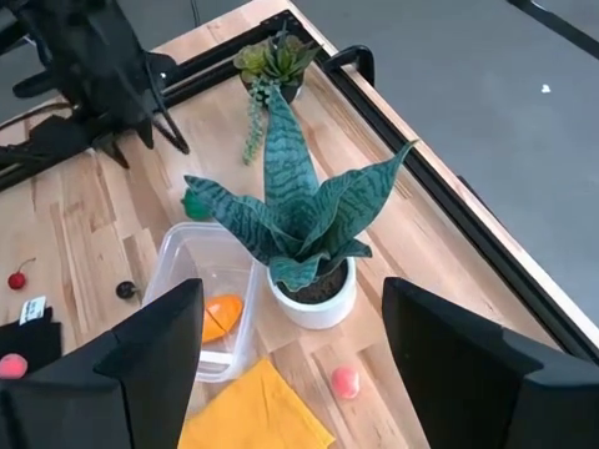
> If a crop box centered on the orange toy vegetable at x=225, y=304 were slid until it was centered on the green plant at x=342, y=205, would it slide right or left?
right
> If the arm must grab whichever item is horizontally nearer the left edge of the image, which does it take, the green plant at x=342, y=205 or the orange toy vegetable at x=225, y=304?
the orange toy vegetable
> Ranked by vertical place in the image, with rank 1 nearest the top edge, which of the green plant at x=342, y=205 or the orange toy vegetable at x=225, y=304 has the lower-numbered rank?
the green plant
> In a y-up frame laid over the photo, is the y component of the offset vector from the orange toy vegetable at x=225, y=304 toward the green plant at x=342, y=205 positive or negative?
positive
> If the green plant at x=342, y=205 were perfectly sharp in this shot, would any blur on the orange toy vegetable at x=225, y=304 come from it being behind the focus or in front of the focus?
behind the focus
